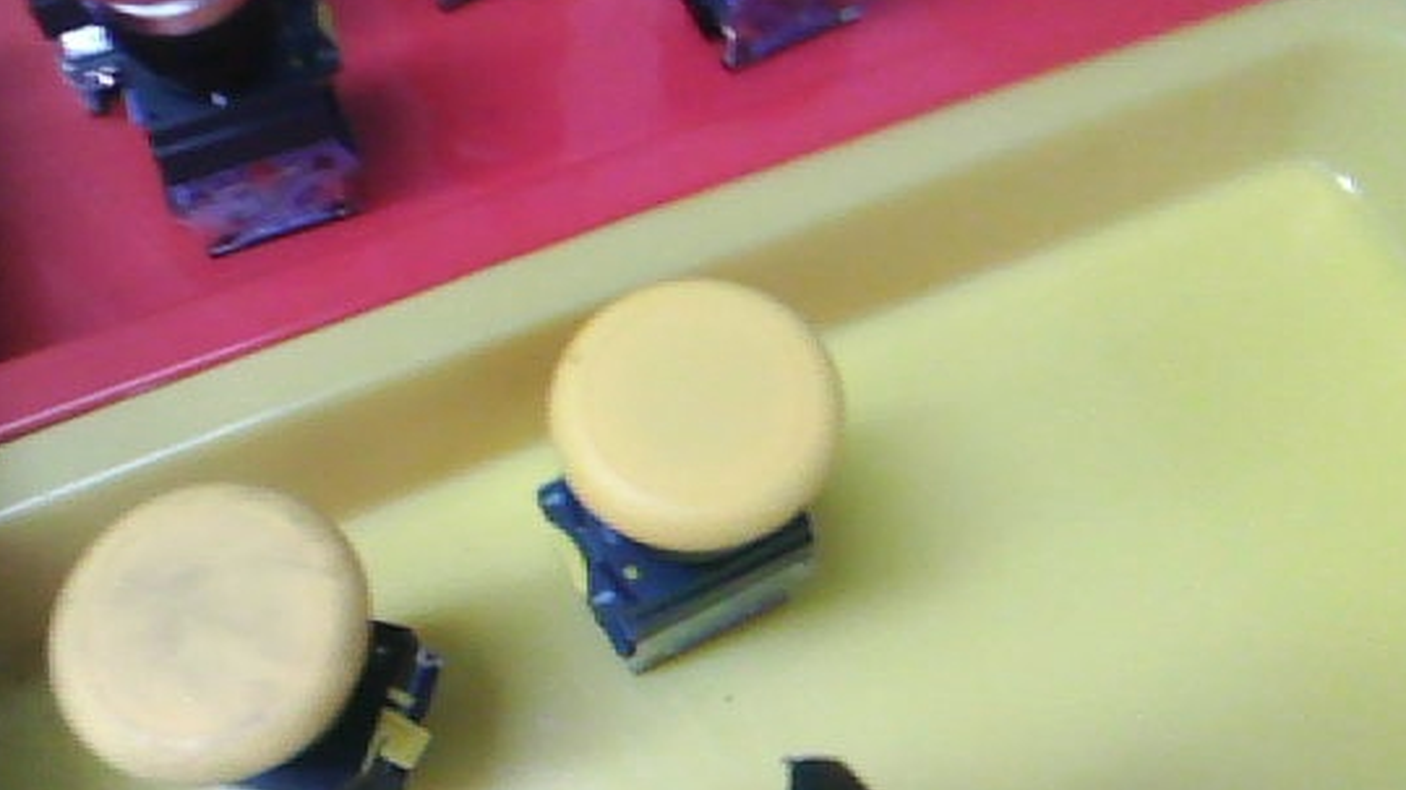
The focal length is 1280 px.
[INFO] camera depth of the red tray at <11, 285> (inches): 10.3
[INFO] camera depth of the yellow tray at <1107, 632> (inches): 9.1
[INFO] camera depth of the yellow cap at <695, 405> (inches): 6.5
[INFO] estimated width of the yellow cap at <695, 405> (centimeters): 3.7
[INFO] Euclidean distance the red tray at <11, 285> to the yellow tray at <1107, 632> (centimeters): 22.2
